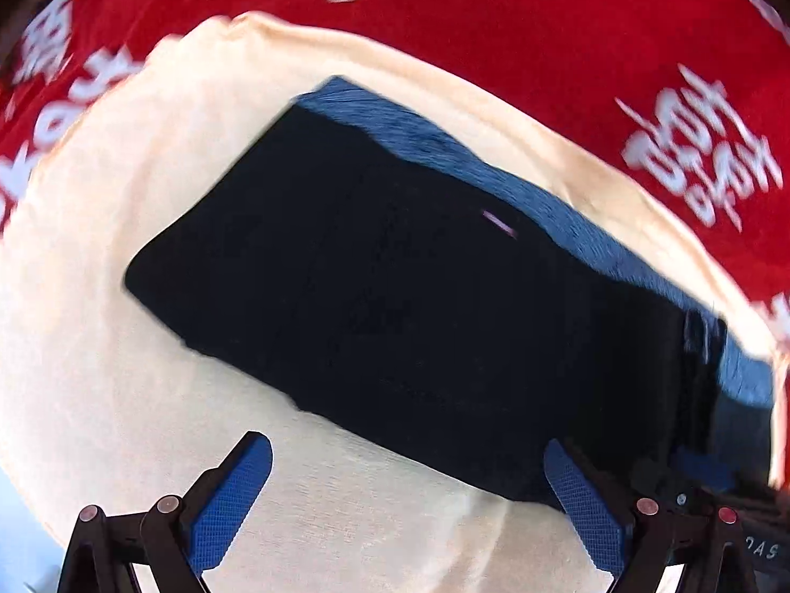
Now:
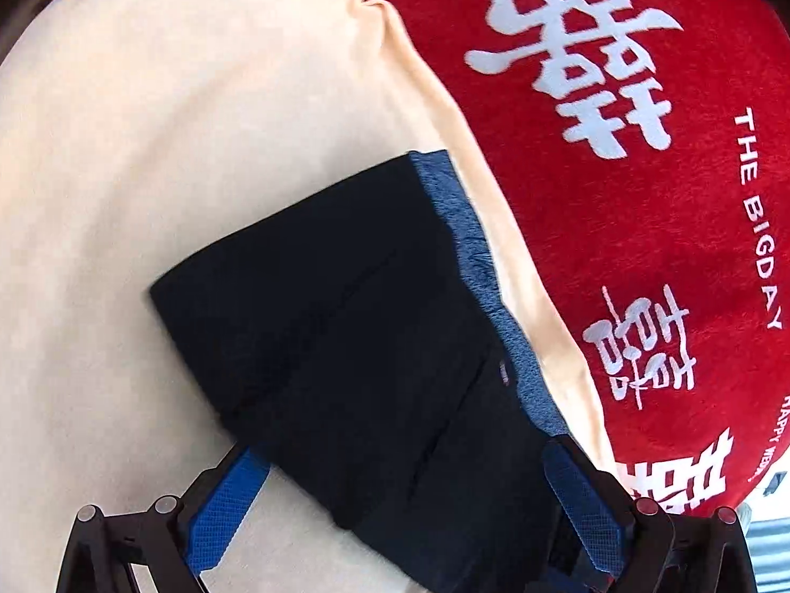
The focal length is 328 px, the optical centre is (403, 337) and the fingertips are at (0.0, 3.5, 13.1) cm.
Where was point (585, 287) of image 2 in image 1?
[596, 109]
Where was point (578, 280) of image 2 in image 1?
[584, 105]
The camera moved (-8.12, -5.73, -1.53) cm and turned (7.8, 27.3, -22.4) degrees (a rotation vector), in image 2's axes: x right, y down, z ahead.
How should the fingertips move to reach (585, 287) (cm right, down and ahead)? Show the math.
In image 1: (596, 109)
Lens distortion: too large to triangulate
Depth by eye ≈ 30.1 cm
Right of the camera ≈ 18.8 cm
Down from the camera ≈ -5.3 cm
Offset = (right, down, depth) - fingertips = (18.8, -5.3, 30.1) - (0.0, 3.5, 13.1) = (18.8, -8.8, 17.0) cm
Between the fingers? no
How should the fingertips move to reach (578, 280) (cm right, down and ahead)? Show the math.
In image 1: (584, 105)
Lens distortion: too large to triangulate
Depth by eye ≈ 30.0 cm
Right of the camera ≈ 18.0 cm
Down from the camera ≈ -5.9 cm
Offset = (right, down, depth) - fingertips = (18.0, -5.9, 30.0) - (0.0, 3.5, 13.1) = (18.0, -9.4, 16.9) cm
Between the fingers? no
